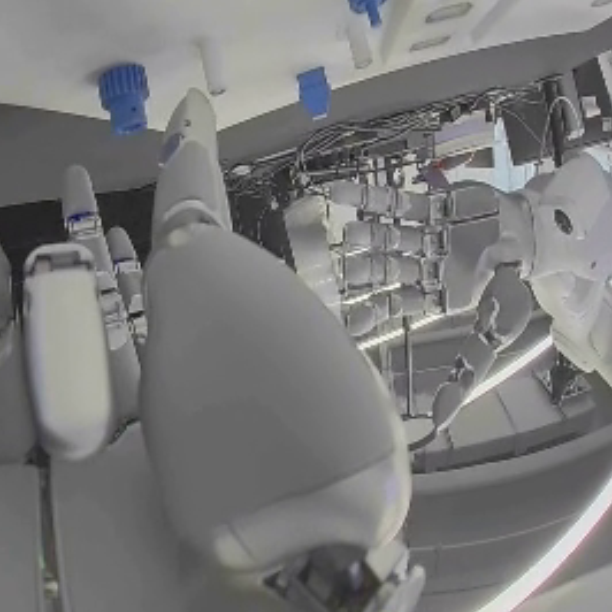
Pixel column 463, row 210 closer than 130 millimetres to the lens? No.
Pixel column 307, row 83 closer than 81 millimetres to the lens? No.
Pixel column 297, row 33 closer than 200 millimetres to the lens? Yes.
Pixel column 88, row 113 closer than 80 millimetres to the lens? No.
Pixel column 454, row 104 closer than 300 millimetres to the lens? No.
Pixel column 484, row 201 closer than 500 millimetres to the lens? Yes.
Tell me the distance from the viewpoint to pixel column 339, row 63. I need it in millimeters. 172
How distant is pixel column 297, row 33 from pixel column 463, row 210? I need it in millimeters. 204
